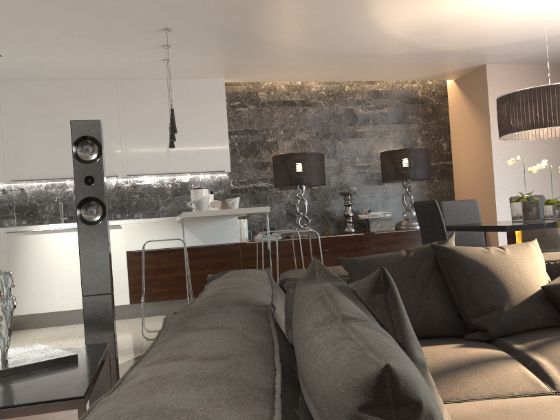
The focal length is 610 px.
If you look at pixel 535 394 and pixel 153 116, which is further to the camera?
pixel 153 116

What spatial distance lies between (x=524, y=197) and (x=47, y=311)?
452 centimetres

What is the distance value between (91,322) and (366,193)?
5668 millimetres

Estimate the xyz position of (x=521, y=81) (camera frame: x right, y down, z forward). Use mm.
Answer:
(2794, -1487, 6838)

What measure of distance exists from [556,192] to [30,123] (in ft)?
19.2

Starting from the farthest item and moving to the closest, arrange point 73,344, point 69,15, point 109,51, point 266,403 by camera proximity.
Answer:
1. point 109,51
2. point 73,344
3. point 69,15
4. point 266,403

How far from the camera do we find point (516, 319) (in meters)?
2.06

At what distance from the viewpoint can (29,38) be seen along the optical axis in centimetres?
506

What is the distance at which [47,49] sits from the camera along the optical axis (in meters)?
5.36

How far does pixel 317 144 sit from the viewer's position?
7.32m

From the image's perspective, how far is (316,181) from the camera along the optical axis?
669 cm

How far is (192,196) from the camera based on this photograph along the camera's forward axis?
6.48 m

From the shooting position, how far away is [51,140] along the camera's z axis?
21.1 feet

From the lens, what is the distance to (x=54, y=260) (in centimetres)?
606

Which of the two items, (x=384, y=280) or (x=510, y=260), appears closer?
(x=384, y=280)

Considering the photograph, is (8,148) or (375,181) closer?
(8,148)

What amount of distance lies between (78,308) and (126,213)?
1.24 meters

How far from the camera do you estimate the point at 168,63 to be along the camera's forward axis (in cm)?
603

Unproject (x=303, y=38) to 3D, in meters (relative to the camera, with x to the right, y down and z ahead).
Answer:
(0.21, -1.53, 5.40)

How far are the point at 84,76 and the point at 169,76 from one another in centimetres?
85

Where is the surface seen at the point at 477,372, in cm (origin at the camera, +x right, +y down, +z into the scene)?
(57, 47, 170)

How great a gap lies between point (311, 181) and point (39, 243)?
282 centimetres

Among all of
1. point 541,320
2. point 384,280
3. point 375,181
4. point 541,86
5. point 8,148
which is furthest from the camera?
point 375,181
